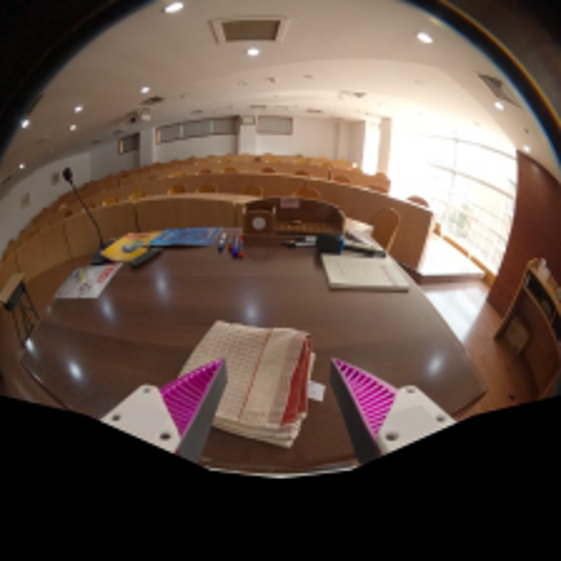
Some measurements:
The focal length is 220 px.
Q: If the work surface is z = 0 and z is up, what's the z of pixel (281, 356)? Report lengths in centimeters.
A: approx. 4.4 centimetres
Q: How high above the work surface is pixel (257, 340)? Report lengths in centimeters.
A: approx. 4.7 centimetres
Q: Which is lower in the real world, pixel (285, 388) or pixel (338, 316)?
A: pixel (338, 316)
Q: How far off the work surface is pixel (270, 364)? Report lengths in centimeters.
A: approx. 3.6 centimetres
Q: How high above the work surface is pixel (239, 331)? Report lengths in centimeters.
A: approx. 4.8 centimetres
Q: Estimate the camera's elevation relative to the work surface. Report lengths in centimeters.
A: approx. 31.9 centimetres
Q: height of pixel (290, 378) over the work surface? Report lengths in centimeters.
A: approx. 3.8 centimetres
